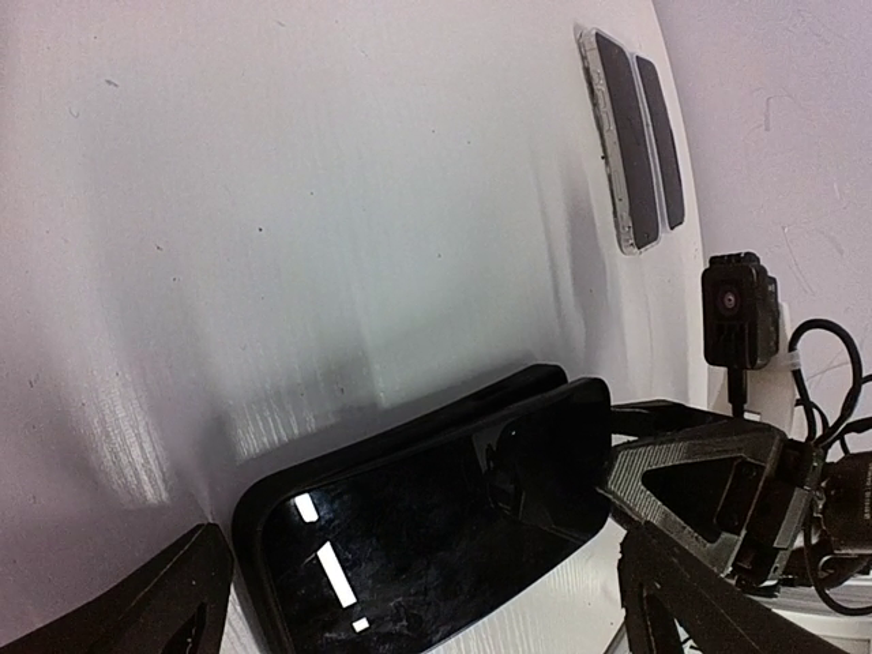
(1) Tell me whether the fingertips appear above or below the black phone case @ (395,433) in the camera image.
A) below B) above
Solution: A
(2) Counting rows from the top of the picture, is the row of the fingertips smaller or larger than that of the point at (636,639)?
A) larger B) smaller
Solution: B
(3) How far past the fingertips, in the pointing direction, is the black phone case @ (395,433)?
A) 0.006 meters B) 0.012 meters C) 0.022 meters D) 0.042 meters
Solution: D
